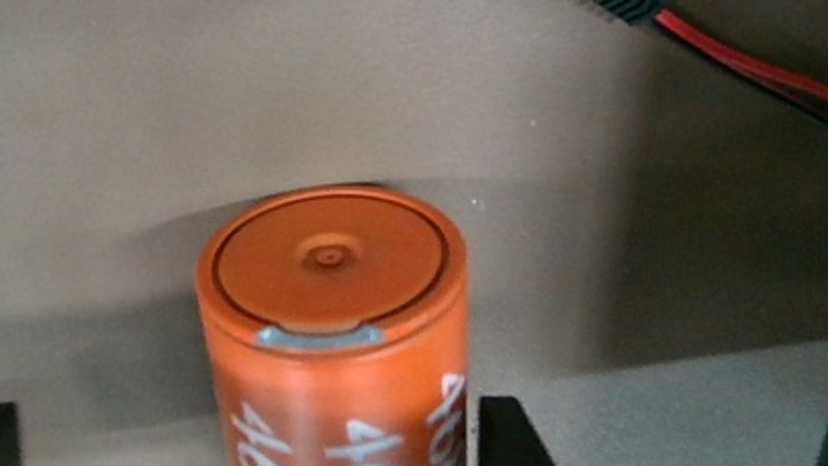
Q: sideways and vertical correction to aim the gripper at the orange can @ (330, 289)?
A: Right by 15 mm, up by 38 mm
